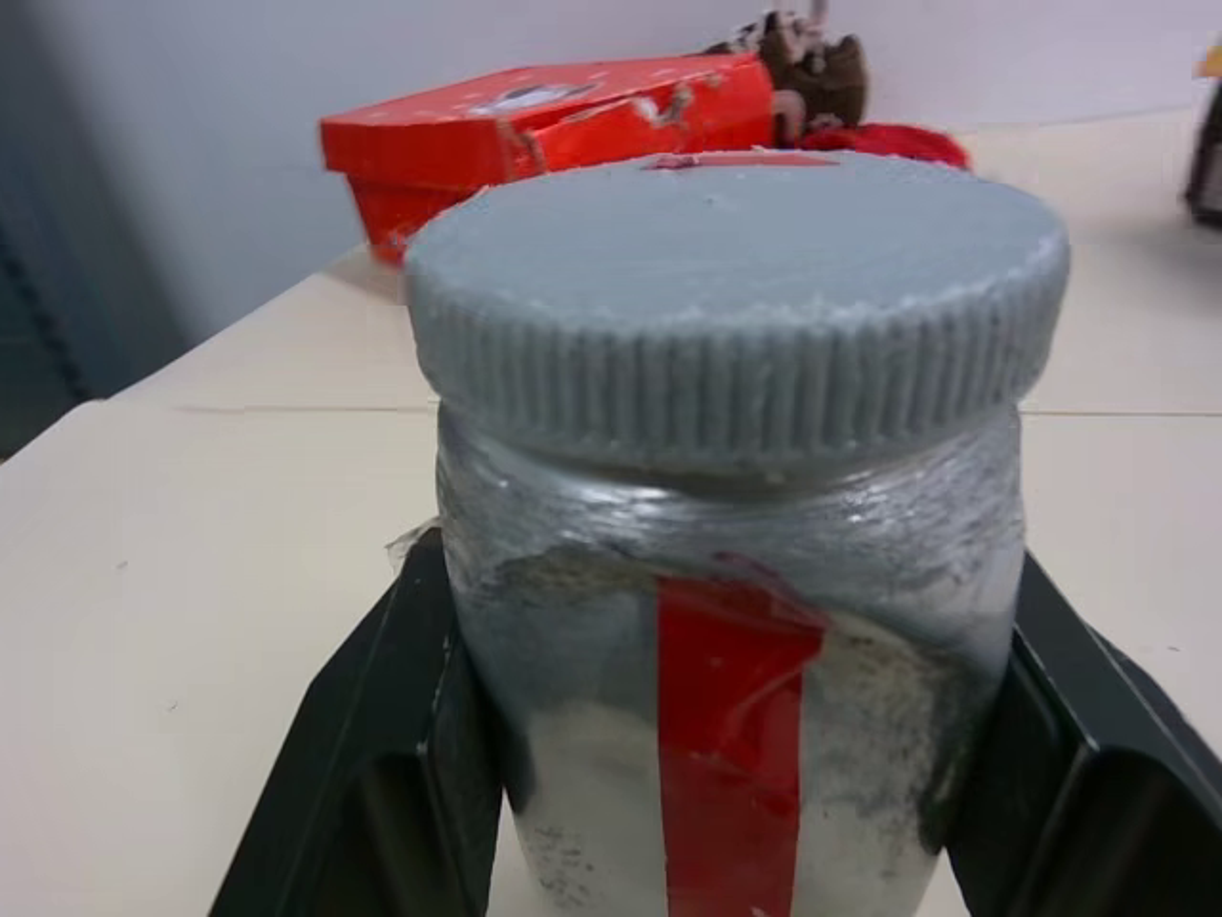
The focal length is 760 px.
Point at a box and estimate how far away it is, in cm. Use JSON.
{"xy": [646, 106], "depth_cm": 35.1}
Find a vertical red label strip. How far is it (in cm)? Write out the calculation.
Pixel: (732, 644)
Endpoints: (659, 747), (799, 747)
Size in the image = 799 - 659 = 140 px
True size ~ 1.1 cm
Depth = focal length * true size / size in the image = 760 * 1.1 / 140 = 6.0 cm
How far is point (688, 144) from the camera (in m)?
0.375
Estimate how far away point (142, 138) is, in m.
0.836
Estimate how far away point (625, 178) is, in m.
0.075
